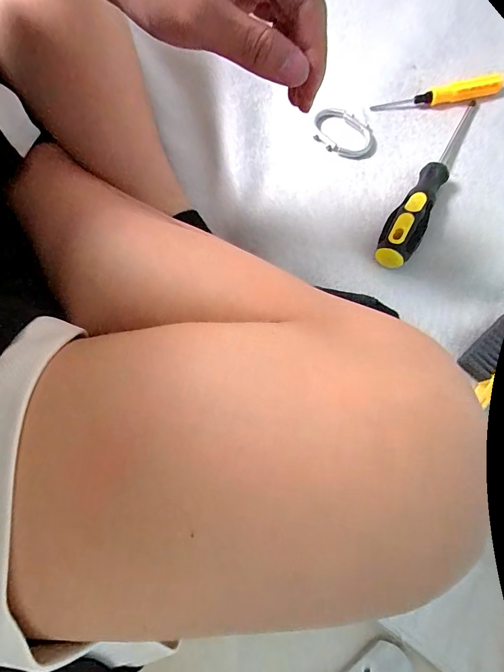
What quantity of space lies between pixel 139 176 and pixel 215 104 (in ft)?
0.327

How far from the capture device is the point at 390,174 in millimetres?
356

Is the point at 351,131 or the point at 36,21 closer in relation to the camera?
the point at 36,21

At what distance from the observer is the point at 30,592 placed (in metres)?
0.132

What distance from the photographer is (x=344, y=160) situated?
1.189 feet

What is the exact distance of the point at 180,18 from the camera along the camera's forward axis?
6.96 inches

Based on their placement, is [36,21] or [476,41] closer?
[36,21]

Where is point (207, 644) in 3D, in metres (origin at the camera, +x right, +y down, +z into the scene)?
(-0.030, 0.211, 0.252)

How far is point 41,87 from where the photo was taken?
296 mm

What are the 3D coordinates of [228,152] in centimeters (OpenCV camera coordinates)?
(-2.2, -17.1, 34.4)

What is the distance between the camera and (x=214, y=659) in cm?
25.0

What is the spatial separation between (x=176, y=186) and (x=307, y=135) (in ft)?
0.463

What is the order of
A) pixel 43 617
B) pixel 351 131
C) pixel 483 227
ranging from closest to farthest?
pixel 43 617 < pixel 483 227 < pixel 351 131

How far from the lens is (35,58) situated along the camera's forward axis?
0.911ft

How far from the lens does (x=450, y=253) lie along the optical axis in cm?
32.0

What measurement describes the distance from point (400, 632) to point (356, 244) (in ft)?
0.956

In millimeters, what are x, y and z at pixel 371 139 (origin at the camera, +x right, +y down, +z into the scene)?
(119, -195, 364)

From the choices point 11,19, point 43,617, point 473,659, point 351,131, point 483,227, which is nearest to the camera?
point 43,617

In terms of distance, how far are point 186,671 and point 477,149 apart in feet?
1.620

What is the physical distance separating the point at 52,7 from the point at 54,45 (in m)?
0.024

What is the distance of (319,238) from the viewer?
336 millimetres

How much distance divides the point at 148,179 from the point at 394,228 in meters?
0.232
